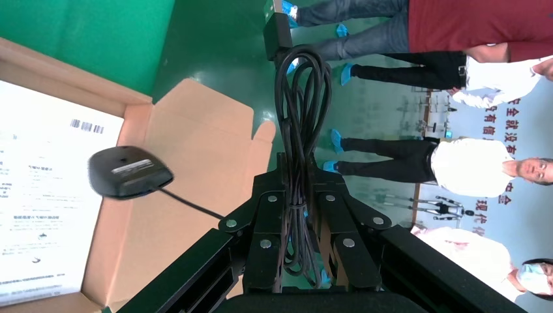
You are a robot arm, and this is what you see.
Checking: how far is the surface at (119, 239) from the surface at (508, 135) in feet? Answer: About 16.8 ft
how far away is the surface at (508, 135) from the camera in this shot
Answer in feet. Answer: About 13.3 ft
What distance separates the surface at (352, 149) from the camera in feet? Answer: About 6.8 ft
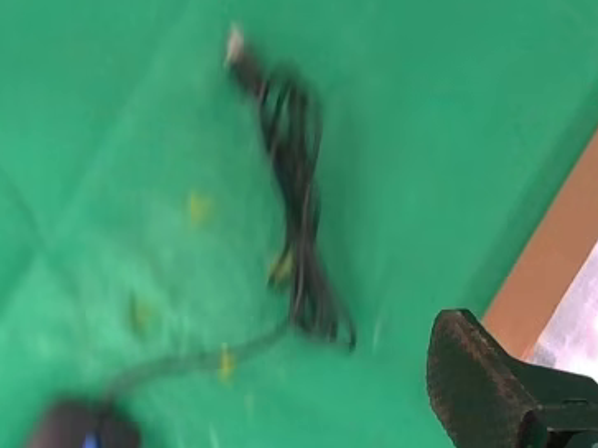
Checking: how far is the surface at (12, 289) from the surface at (366, 149) in feet? Answer: About 0.6 ft
how far away is the surface at (480, 373) from the camera in this shot
Answer in feet. Answer: About 0.4 ft
What distance separates the surface at (127, 117) from the camera in feet? Answer: About 1.0 ft
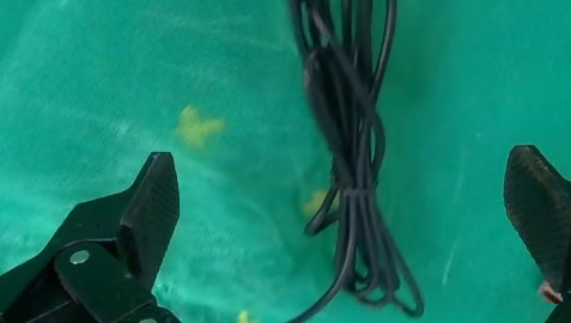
Checking: how far is the surface at (395, 48) from the surface at (14, 235) in feet? Answer: About 0.4 ft
how far away is the surface at (395, 48) from the camera in this shot
Answer in feet. Answer: About 0.6 ft
What distance separates the surface at (153, 318) from the camera in feet? Answer: About 0.3 ft
